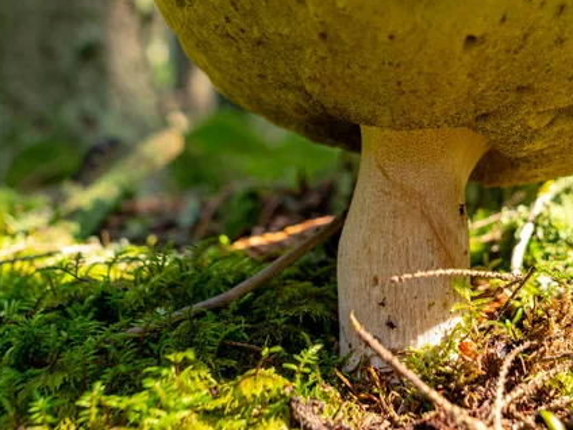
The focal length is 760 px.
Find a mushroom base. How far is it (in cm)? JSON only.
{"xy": [406, 235], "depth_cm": 20.3}
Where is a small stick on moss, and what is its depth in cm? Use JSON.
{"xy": [256, 277], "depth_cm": 21.8}
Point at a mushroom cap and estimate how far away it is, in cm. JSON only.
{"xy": [435, 29], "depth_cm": 15.9}
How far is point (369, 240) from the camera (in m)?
0.20
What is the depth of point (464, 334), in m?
0.20
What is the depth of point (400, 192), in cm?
20.7
